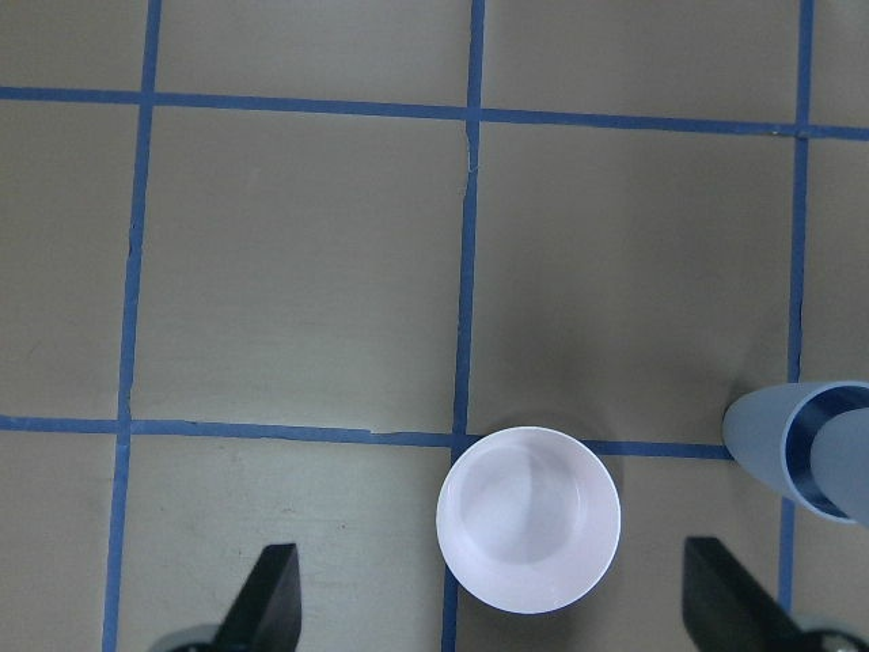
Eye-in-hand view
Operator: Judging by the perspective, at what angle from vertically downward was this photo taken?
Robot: around 2 deg
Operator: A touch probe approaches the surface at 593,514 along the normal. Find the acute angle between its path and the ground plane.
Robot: around 22 deg
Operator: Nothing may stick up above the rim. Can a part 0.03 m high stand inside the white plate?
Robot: yes
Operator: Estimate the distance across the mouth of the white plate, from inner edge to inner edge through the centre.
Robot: around 0.11 m
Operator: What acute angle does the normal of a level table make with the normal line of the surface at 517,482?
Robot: around 2 deg
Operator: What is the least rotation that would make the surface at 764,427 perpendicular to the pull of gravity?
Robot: around 83 deg
